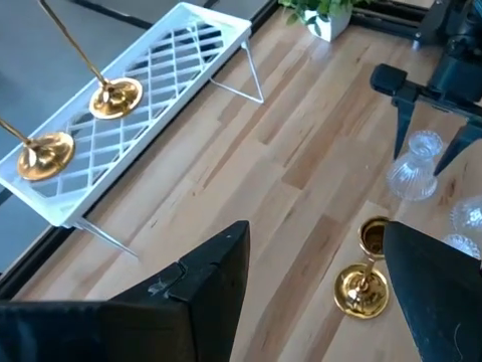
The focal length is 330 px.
**What is the two-direction offset between the gripper axis and the gold candle stick holder at pixel column 360, row 287?**
82 millimetres to the right and 205 millimetres down.

**Given the gripper's current pointing direction, how far ahead of the fingertips is the gold candle stick holder at pixel column 360, row 287?**
241 millimetres or so.

